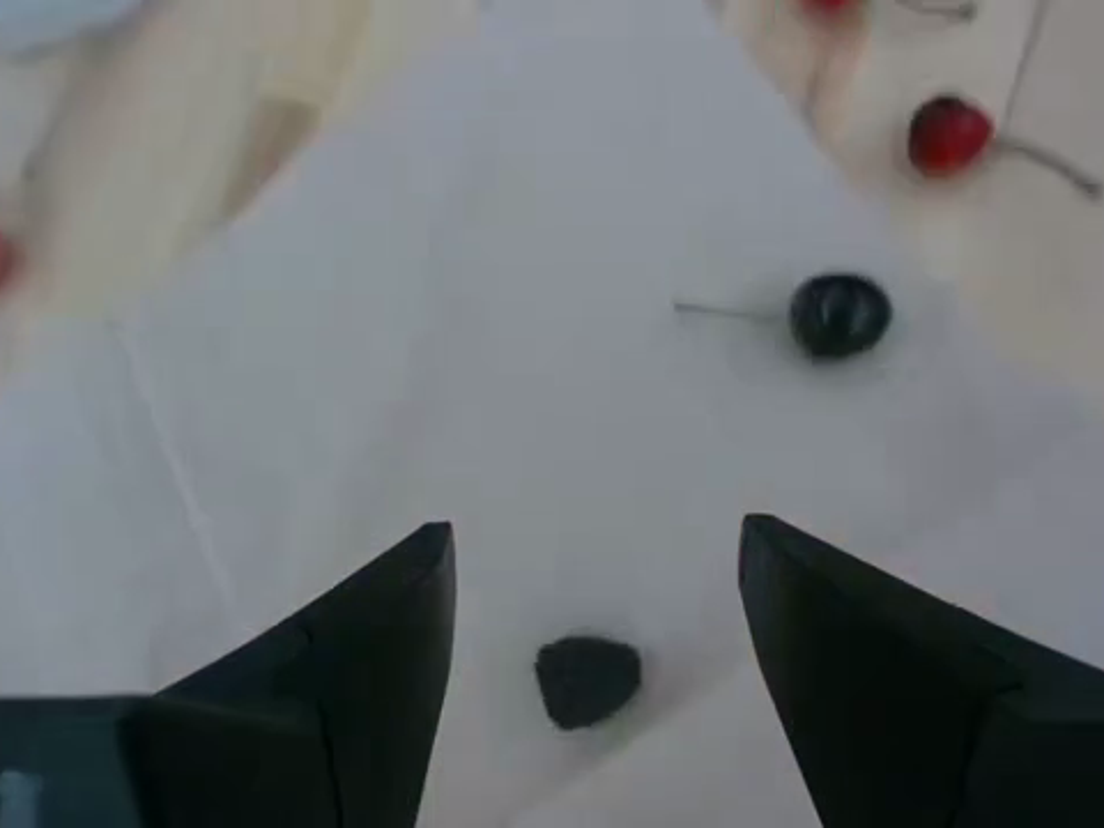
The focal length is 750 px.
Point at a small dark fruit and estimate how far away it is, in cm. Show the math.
Pixel: (587, 679)
Edges: (542, 690), (640, 665)
Size in the image = √((640 − 542)² + (690 − 665)²) = 101 px
Actual size ≈ 2.7 cm
Depth = focal length × actual size / size in the image = 750 × 2.7 / 101 = 20.0 cm
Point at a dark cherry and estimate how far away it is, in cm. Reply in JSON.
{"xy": [838, 313], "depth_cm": 19.3}
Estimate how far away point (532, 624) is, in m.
0.213
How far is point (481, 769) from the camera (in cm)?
20.7
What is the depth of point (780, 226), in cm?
22.0
